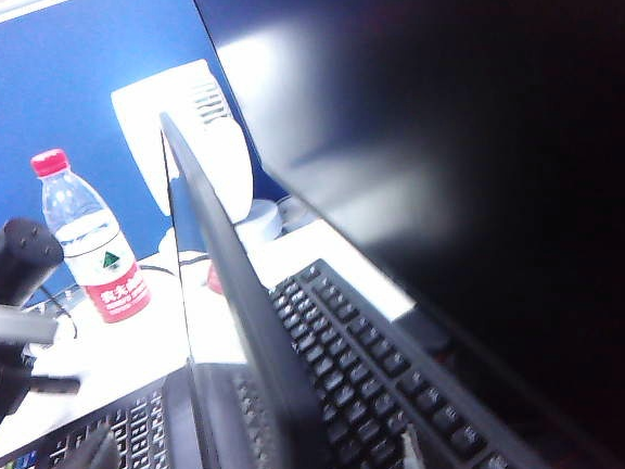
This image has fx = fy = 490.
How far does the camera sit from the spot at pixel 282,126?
37.6 centimetres.
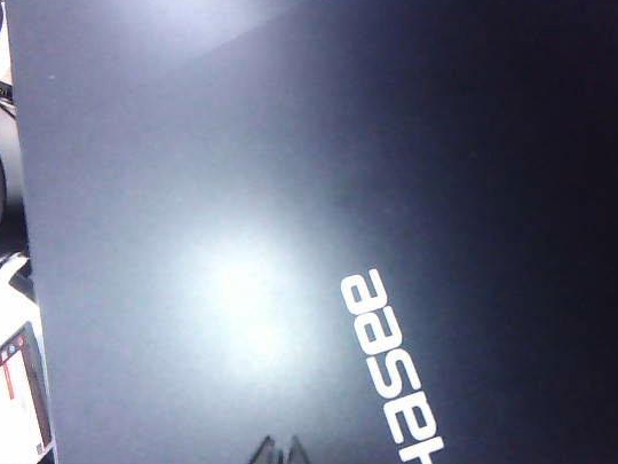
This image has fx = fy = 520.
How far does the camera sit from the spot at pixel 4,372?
50.4 centimetres.
